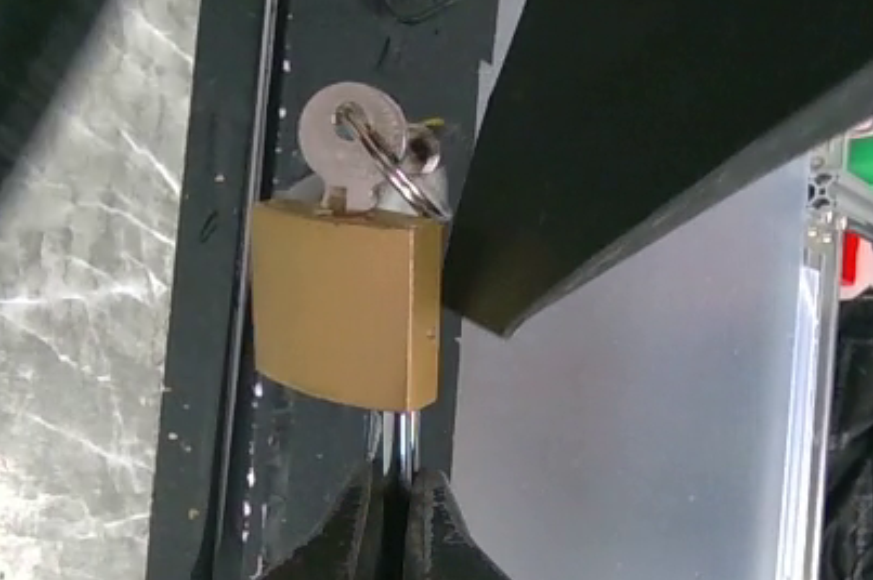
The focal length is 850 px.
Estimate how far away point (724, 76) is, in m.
0.092
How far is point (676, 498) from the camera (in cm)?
58.8
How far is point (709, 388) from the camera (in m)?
0.611
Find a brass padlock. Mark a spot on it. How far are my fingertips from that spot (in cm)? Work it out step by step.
Where the fingertips would meet: pixel (407, 487), depth ≈ 14.9 cm
Brass padlock: pixel (345, 282), depth ≈ 11.2 cm
Forward = object depth - fingertip depth = 11.2 - 14.9 = -3.7 cm
Right of the fingertips ≈ -0.7 cm
Down from the fingertips ≈ -3.1 cm
Distance = √(forward² + right² + down²) = √((-3.7)² + (-0.7)² + (-3.1)²) = 4.9 cm
